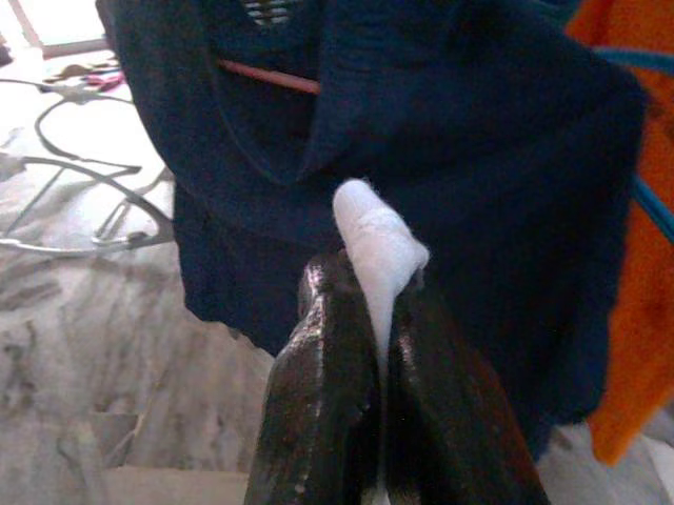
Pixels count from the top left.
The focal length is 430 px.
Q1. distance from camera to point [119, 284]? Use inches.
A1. 39.9 in.

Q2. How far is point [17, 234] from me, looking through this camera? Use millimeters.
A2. 1163 mm.

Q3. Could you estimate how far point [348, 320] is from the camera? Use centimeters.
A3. 6.5 cm.

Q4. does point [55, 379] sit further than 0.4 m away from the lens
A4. Yes.

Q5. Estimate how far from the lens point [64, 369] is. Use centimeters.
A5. 85.9 cm.

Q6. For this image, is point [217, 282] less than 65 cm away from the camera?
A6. Yes.

